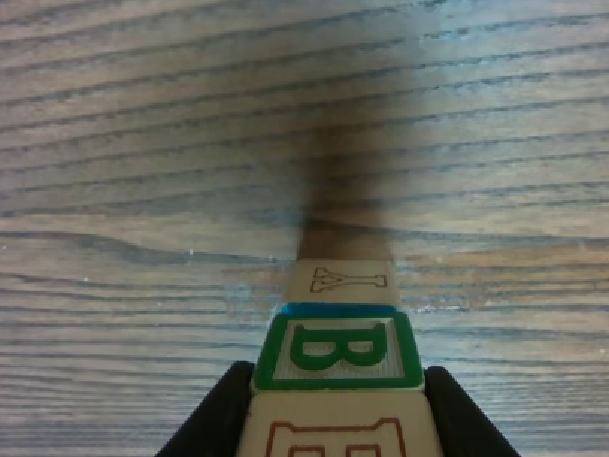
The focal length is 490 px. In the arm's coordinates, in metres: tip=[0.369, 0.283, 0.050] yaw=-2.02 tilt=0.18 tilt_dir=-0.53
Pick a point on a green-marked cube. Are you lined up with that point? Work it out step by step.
Green-marked cube: pixel (347, 348)
Spot straight below the gripper: (351, 283)
Gap right in the picture ≈ -0.001 m
Gap up in the picture ≈ 0.009 m (measured in the arm's xy plane; from this camera angle, the point appears below the landing spot)
Picture right, in the arm's axes = (cos(yaw), sin(yaw)) = (cos(-2.02), sin(-2.02)) = (-0.434, -0.901)
Picture up, in the arm's axes = (-sin(yaw), cos(yaw)) = (0.901, -0.434)
Move = gap right × picture right + gap up × picture up = -0.001 × (-0.434, -0.901) + 0.009 × (0.901, -0.434) = (0.009, -0.003) m
Target = tip + move = (0.369, 0.283) + (0.009, -0.003) = (0.378, 0.280) m
Distance to move = √(0.009² + (-0.003)²) = 0.009 m
Lined up (within 0.02 m)? 0.009 < 0.02, so yes
